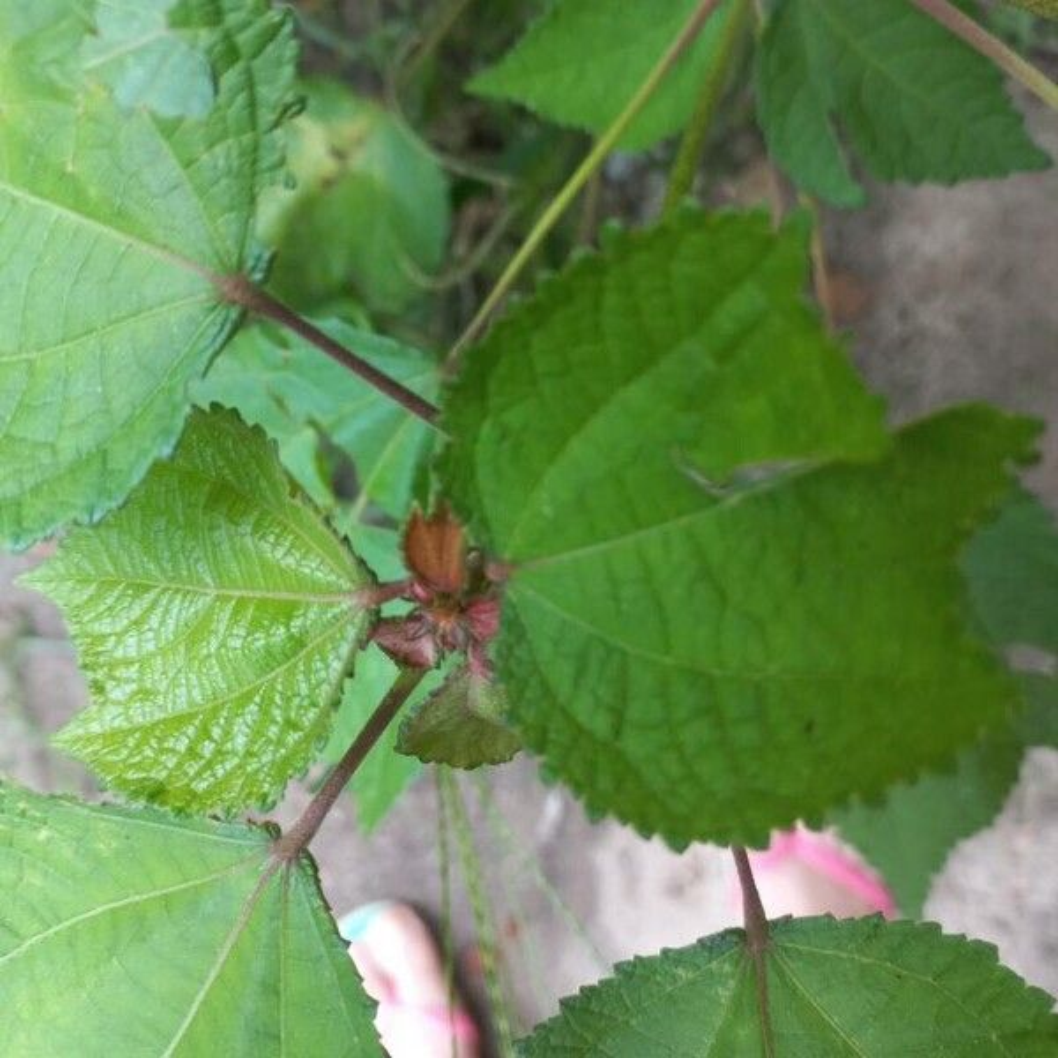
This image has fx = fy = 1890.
- Ignore everything else; how wide is the green leaf near (722, 549)?
- 112 mm, roughly.
- Width of the young reddish leaf near (436, 551) please.
- My estimate is 13 mm.
- At what distance from the camera does the leaf petiole near (321, 342) appear?
- Its depth is about 427 mm.
- Which is nearer in depth, the green leaf near (722, 549) or the pink sandal near (826, 870)?
- That's the green leaf.
